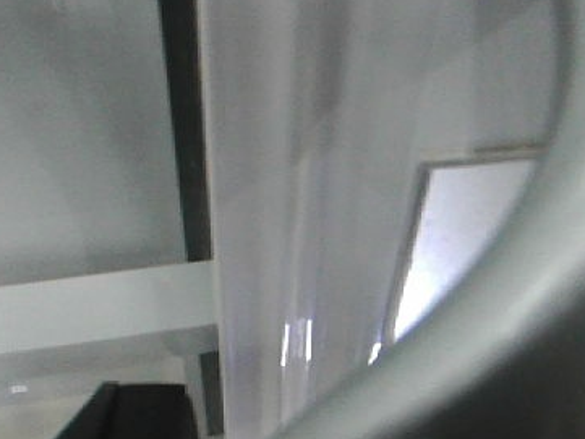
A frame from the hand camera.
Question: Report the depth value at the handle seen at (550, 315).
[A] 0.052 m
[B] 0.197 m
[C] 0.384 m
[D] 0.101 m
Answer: [A]

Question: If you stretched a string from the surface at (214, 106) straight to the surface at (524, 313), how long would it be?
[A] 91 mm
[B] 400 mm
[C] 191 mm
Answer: [A]

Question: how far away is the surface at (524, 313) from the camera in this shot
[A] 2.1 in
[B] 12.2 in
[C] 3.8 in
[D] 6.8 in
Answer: [A]

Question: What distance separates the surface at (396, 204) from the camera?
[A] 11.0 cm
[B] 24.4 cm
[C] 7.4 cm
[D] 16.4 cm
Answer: [D]

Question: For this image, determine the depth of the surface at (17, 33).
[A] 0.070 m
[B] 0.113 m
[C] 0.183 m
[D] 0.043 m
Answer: [C]

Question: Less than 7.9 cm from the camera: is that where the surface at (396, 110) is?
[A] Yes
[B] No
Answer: [B]

